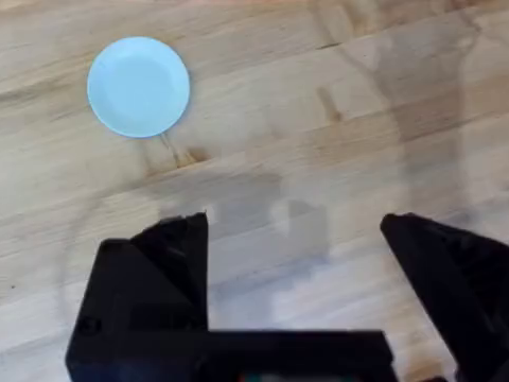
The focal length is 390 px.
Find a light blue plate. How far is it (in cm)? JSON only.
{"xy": [138, 87], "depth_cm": 44.0}
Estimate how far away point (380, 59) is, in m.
0.461
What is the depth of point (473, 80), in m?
0.466
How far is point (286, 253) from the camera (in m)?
0.447
